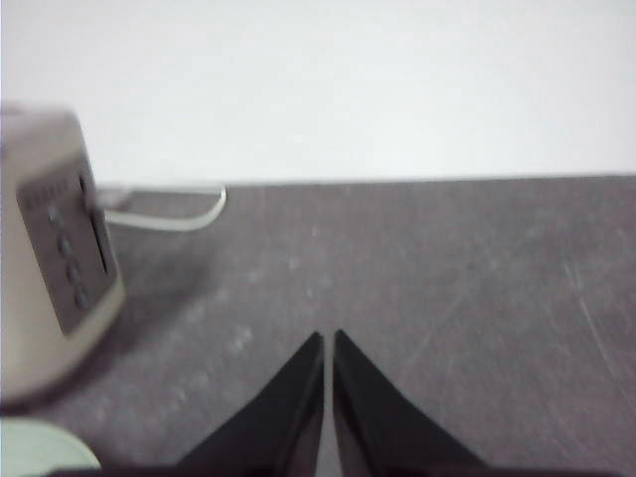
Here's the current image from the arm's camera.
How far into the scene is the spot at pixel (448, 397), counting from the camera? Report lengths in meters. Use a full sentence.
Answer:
The distance from the camera to the spot at pixel (448, 397) is 0.312 m.
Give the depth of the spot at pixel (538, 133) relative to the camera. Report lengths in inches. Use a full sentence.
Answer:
Along the camera's viewing axis, the spot at pixel (538, 133) is 27.2 in out.
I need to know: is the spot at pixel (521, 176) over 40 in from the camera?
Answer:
No.
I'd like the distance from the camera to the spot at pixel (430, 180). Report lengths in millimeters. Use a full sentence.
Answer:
The z-distance from the camera to the spot at pixel (430, 180) is 729 mm.
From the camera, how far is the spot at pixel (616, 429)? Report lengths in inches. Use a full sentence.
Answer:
From where the picture was taken, the spot at pixel (616, 429) is about 11.1 in away.
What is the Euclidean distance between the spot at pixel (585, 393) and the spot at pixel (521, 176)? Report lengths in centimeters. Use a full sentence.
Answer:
The actual distance between the spot at pixel (585, 393) and the spot at pixel (521, 176) is close to 47.8 cm.
